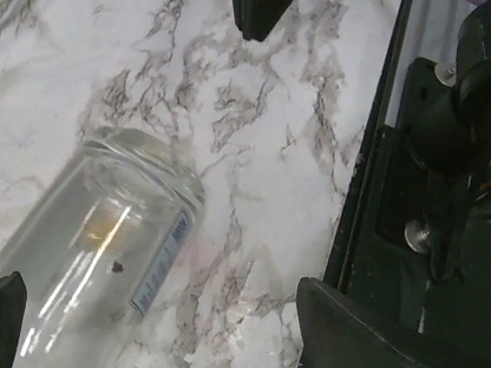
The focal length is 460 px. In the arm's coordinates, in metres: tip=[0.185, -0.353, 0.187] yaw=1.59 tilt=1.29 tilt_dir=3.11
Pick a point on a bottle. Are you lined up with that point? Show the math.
Bottle: at (95, 250)
Where the gripper would land if it went straight down: (124, 360)
Error right in the picture: about -0.025 m
Error up in the picture: about 0.073 m
Picture right, in the arm's axes = (cos(yaw), sin(yaw)) = (cos(1.59), sin(1.59)) = (-0.019, 1.000)
Picture up, in the arm's axes = (-sin(yaw), cos(yaw)) = (-1.000, -0.019)
Move = error right * picture right + error up * picture up = -0.025 * (-0.019, 1.000) + 0.073 * (-1.000, -0.019) = (-0.073, -0.026) m
Target = tip + move = (0.185, -0.353) + (-0.073, -0.026) = (0.112, -0.379) m
Distance to move = sqrt((-0.073)^2 + (-0.026)^2) = 0.077 m
Lined up (within 0.02 m)? 0.077 >= 0.02, so no
